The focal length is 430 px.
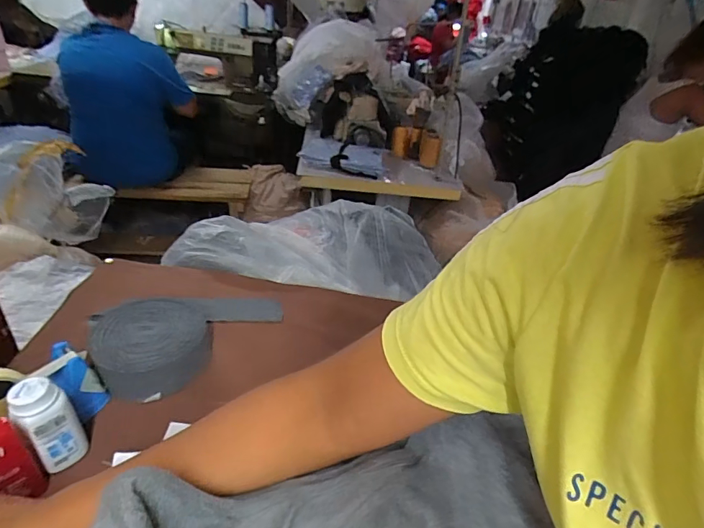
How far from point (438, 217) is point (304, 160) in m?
0.51

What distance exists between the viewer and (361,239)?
84.9 centimetres

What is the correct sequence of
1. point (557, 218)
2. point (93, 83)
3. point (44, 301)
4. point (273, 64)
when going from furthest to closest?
point (273, 64) > point (93, 83) > point (44, 301) > point (557, 218)

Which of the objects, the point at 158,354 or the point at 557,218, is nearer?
the point at 557,218

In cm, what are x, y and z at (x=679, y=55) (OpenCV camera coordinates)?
(153.0, -97.5, 201.1)

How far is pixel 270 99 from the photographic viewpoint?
6.241 ft

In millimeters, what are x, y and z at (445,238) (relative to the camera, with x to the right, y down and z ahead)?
(311, -85, 1433)

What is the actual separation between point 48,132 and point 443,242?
166.6 centimetres

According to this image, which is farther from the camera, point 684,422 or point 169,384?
point 169,384

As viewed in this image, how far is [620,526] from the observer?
0.715 ft

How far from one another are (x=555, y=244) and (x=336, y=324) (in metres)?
0.44

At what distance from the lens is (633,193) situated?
0.691 ft

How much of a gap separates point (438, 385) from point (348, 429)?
0.289 ft

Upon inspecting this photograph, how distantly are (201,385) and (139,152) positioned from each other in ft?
5.43

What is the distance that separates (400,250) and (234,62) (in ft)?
5.05

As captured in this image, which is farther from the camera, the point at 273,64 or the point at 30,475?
the point at 273,64

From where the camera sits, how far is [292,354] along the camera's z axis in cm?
58.4

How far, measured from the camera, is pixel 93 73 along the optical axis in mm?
1458

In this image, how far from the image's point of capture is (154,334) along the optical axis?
51.6 cm

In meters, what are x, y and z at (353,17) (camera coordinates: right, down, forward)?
(0.008, -1.154, 2.013)

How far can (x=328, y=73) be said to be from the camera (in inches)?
67.85

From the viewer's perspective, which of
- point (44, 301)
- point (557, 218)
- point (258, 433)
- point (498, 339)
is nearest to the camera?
point (557, 218)

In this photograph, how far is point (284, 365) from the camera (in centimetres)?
57.5
